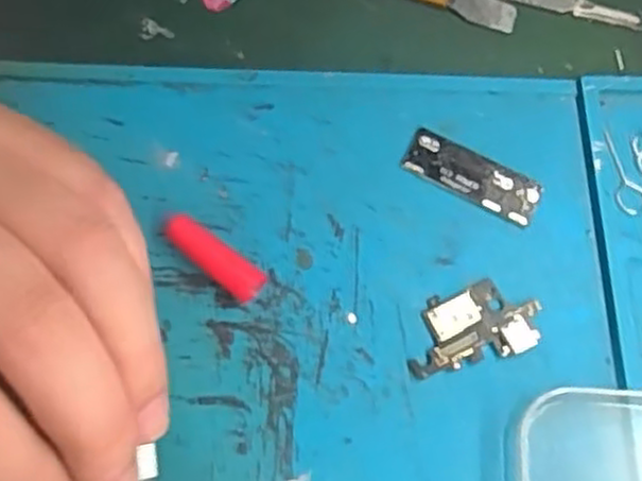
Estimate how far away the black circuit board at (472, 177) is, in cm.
24.4
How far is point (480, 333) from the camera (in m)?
0.225
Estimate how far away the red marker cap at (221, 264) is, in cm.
22.8
